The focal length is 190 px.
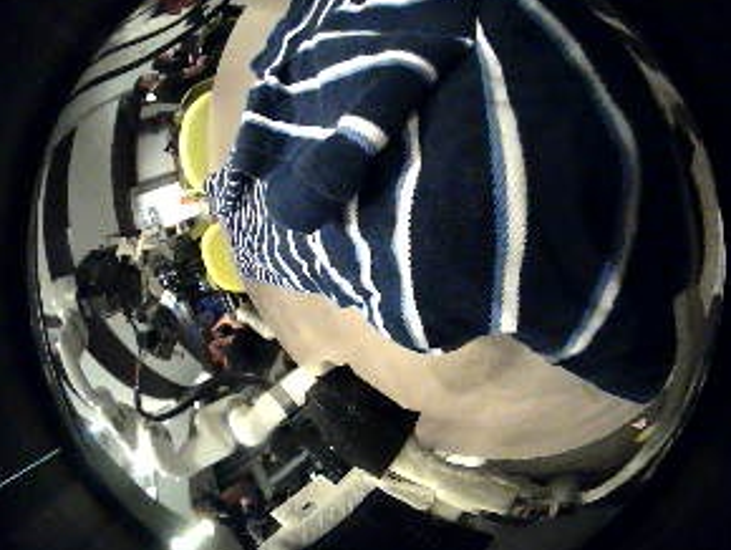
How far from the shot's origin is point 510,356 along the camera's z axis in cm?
10.0

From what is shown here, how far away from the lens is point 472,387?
0.130 meters

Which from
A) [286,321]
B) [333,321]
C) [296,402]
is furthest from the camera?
[296,402]

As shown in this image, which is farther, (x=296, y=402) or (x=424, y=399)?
(x=296, y=402)

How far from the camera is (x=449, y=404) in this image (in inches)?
6.18

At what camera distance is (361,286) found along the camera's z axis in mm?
93

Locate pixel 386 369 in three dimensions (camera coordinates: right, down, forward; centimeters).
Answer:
(2.3, 10.4, 19.6)

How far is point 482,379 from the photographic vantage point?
0.396 ft

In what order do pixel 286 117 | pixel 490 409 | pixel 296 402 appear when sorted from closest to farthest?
pixel 286 117, pixel 490 409, pixel 296 402

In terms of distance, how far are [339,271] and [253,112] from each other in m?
0.116

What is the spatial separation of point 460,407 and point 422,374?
53mm

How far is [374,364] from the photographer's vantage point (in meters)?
0.208

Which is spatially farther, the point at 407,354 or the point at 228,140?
the point at 228,140

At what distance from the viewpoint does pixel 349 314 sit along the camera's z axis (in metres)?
0.195

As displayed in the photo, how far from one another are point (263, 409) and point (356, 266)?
585 mm

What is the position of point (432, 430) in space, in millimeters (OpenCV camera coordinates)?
(84, 205, 200)

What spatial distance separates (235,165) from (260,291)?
342mm

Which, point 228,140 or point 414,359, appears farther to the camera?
point 228,140

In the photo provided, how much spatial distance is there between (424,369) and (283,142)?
207mm

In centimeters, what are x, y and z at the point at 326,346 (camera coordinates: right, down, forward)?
(-5.9, 10.8, 27.4)

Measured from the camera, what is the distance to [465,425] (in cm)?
15.6

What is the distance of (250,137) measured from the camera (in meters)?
0.093

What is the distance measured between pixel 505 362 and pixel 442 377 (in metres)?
0.059
